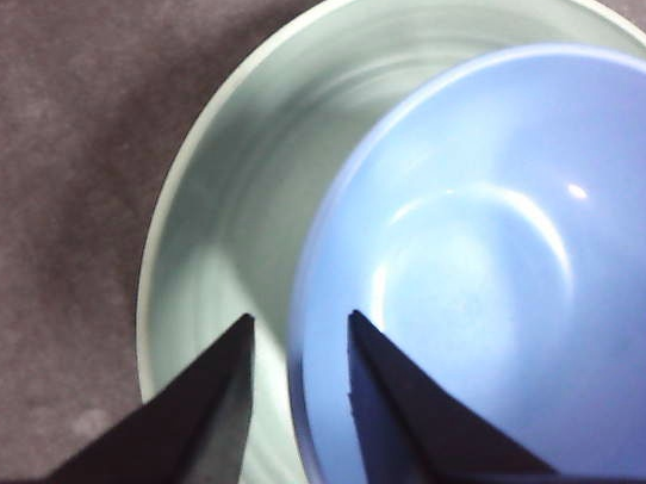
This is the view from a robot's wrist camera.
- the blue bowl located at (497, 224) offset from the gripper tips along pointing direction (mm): 51
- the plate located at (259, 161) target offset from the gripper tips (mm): left by 14; up by 27; forward by 44
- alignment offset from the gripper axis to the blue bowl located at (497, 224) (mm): right by 60; up by 4
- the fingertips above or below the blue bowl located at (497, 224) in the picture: below
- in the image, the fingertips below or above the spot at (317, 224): below
